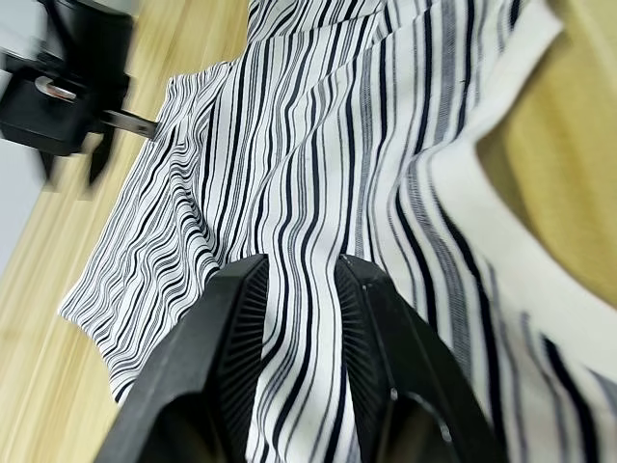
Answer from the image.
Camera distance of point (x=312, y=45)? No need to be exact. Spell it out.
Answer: Nine inches.
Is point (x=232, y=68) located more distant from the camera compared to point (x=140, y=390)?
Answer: Yes.
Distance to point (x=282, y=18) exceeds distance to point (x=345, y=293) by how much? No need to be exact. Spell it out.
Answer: Seven inches.
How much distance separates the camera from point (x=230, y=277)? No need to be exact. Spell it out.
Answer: Three inches.
